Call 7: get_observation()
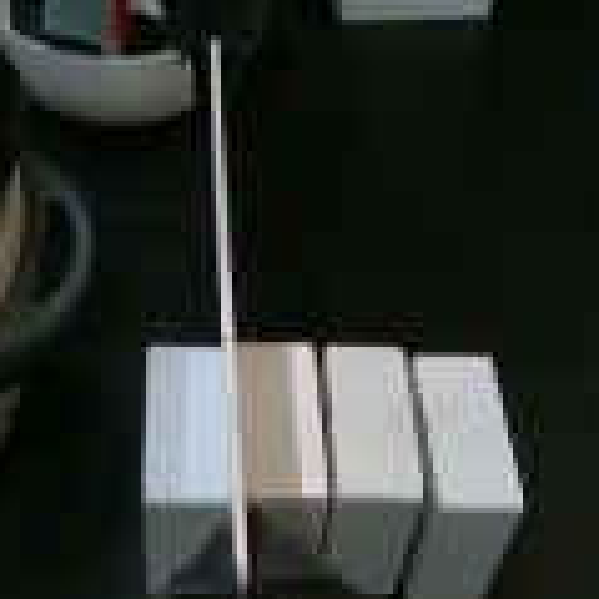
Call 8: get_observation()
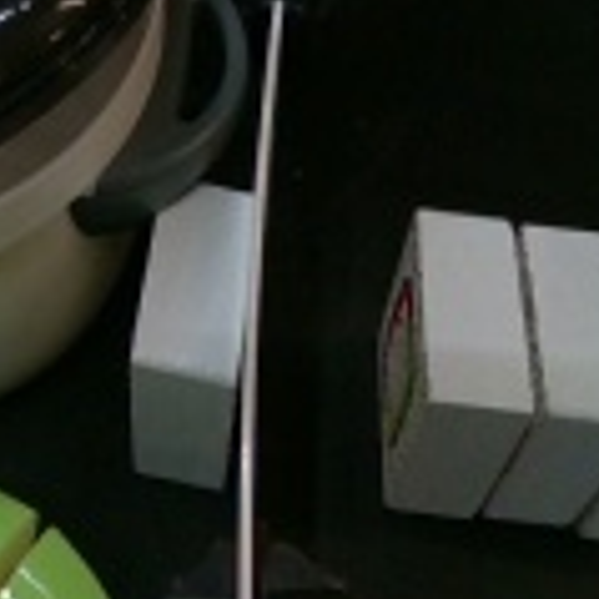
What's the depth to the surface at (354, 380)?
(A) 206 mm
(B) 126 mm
A
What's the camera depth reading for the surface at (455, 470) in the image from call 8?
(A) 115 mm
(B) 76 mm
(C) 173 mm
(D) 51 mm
C
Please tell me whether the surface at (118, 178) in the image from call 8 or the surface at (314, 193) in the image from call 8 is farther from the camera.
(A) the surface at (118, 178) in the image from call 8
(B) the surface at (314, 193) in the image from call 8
B
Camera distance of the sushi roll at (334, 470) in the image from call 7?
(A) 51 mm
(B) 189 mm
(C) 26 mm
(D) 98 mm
B
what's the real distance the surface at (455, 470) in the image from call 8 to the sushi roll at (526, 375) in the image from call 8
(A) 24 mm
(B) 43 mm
A
